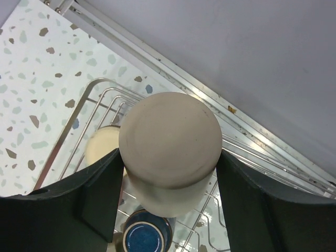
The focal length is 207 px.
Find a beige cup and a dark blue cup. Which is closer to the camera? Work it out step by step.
Beige cup: pixel (169, 137), depth ≈ 11.7 cm
Dark blue cup: pixel (144, 238), depth ≈ 24.0 cm
Compare the depths: 11.7 < 24.0
Answer: beige cup
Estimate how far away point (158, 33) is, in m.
0.331
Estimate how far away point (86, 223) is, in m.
0.085
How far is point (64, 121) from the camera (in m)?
0.370
